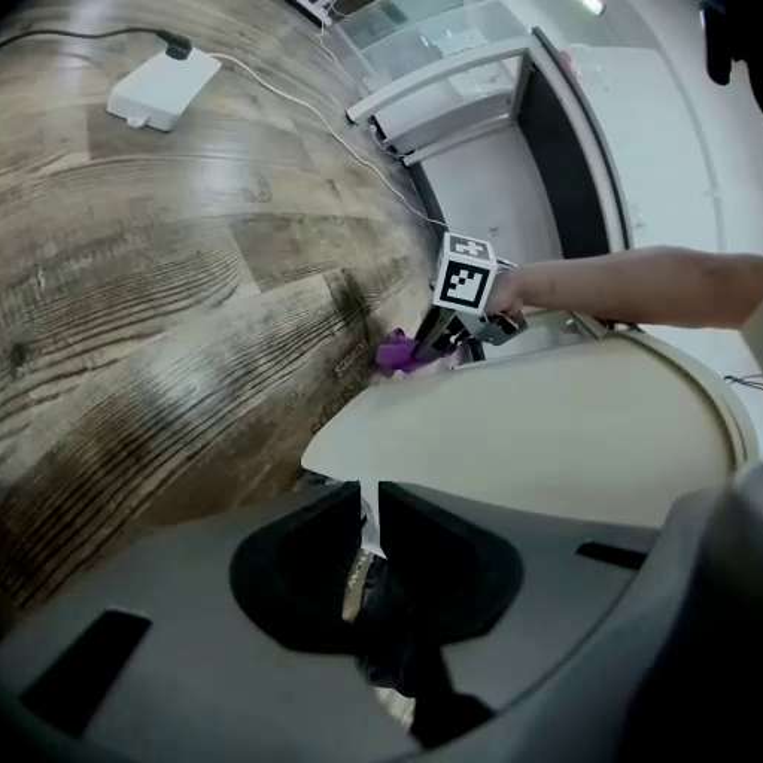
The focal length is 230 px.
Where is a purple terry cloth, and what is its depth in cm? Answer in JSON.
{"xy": [392, 356], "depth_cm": 38.3}
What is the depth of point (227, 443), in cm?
18.0
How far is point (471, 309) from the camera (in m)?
0.260
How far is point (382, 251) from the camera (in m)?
0.531
